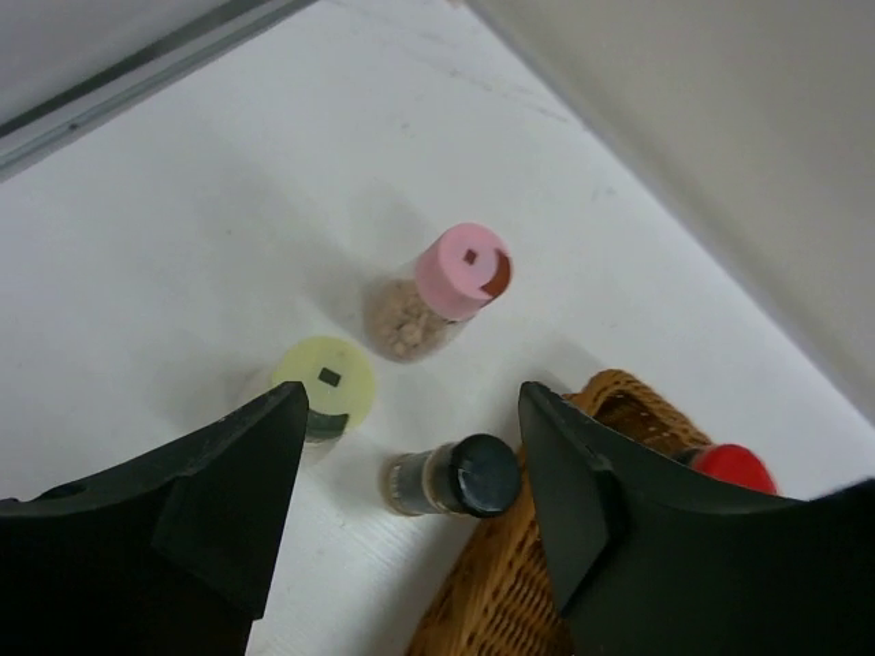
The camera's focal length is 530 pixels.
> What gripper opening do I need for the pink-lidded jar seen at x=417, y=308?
4.9 centimetres
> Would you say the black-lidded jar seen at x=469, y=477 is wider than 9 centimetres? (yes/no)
no
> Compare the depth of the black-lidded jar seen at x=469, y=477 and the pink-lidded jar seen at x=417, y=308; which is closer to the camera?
the black-lidded jar
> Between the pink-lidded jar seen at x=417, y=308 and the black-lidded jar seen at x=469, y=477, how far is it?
10.8 centimetres
